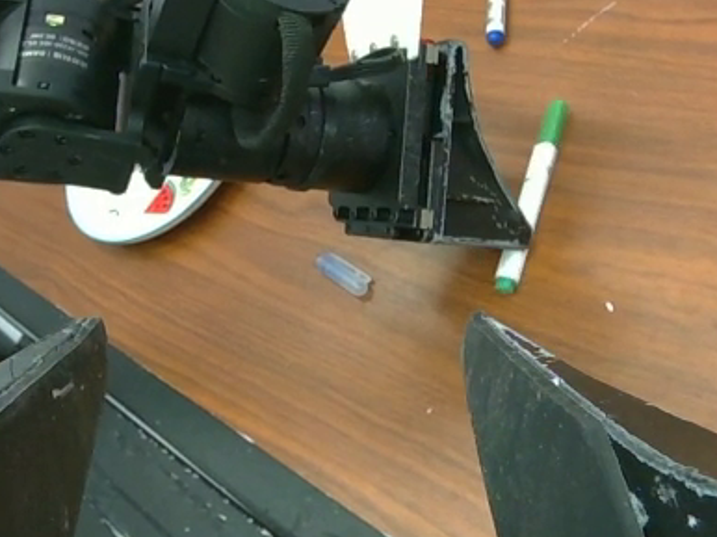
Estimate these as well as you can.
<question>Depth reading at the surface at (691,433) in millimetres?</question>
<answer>About 92 mm</answer>
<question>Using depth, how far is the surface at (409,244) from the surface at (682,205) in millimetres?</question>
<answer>About 155 mm</answer>
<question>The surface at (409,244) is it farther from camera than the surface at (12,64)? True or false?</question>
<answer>True</answer>
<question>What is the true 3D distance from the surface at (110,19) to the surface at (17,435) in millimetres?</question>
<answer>About 247 mm</answer>
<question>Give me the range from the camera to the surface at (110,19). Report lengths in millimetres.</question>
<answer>About 300 mm</answer>
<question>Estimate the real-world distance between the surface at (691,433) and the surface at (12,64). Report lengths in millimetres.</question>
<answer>About 267 mm</answer>
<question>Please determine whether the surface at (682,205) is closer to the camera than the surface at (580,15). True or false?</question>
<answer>True</answer>
